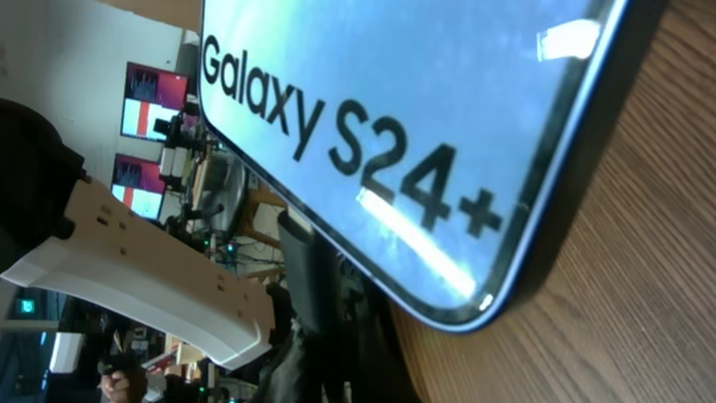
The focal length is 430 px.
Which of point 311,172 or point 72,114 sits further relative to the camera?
point 72,114

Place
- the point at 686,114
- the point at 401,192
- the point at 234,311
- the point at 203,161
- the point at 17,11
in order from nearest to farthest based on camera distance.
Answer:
the point at 401,192 < the point at 686,114 < the point at 234,311 < the point at 203,161 < the point at 17,11

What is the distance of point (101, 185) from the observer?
27.8 cm

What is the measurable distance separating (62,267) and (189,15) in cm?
59.3

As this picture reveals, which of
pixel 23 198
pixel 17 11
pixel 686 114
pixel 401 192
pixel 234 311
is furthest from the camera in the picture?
pixel 17 11

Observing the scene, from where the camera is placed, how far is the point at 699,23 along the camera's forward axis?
243mm

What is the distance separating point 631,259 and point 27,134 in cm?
36.1

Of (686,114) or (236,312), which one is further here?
(236,312)

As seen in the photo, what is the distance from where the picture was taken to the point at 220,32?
72mm

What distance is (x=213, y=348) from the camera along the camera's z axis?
339mm

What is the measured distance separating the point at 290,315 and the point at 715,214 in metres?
0.310

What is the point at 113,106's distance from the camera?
3193 millimetres

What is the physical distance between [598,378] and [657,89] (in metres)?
0.179

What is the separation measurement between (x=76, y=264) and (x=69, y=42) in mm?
3542

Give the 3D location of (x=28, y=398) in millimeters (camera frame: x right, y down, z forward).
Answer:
(-2307, 1381, 2972)

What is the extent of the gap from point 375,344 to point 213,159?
2144mm

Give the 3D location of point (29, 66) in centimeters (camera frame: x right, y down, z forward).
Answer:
(-236.1, -97.1, 297.9)

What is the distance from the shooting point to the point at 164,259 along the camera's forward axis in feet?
0.971

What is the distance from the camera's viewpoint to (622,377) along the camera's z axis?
0.253 meters

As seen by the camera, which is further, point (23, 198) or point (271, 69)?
point (23, 198)

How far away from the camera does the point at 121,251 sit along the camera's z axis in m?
0.268

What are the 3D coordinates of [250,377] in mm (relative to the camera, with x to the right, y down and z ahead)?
(-92, 151, 371)

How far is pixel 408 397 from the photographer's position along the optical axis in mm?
64
